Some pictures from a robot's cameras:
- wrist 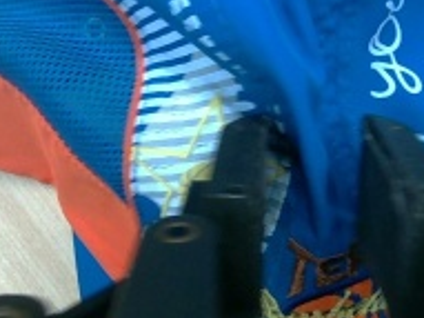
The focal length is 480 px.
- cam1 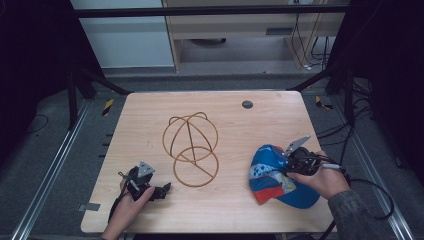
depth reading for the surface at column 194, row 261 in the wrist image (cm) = 6
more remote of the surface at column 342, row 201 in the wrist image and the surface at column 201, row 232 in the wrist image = surface at column 342, row 201 in the wrist image
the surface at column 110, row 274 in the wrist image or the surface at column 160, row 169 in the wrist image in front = surface at column 160, row 169 in the wrist image
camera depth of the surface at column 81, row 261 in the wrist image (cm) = 16
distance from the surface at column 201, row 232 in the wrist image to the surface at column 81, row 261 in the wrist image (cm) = 10
